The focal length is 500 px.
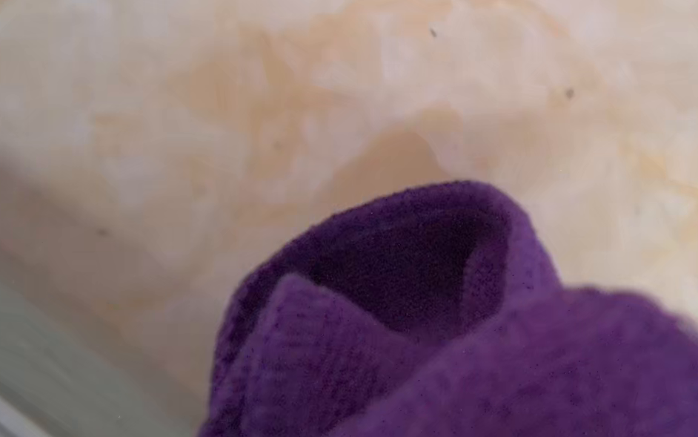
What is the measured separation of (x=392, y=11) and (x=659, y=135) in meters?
0.084

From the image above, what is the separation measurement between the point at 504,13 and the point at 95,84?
4.36 inches

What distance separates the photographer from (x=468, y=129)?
137 millimetres

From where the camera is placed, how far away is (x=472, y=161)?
134 millimetres

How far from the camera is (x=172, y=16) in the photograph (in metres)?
0.155

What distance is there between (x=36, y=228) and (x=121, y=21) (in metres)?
0.055

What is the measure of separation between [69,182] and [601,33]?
0.484ft

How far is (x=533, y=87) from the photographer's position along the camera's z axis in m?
0.138

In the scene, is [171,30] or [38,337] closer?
[38,337]

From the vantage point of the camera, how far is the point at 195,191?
141 millimetres

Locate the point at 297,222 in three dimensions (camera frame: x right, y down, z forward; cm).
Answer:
(-1.2, 0.1, 13.6)

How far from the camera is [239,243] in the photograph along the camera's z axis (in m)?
0.136

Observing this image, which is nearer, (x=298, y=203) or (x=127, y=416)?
(x=127, y=416)

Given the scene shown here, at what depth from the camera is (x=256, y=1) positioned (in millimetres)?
153

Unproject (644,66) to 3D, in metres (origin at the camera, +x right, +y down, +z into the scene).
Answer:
(0.087, -0.043, 0.135)

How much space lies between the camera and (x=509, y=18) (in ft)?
0.472

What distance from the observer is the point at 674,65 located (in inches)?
5.27

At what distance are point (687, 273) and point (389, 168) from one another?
8.7 cm

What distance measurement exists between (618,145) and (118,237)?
0.133 meters

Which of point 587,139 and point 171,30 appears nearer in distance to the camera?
point 587,139

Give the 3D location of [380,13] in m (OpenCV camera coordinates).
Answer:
(0.010, -0.054, 0.149)
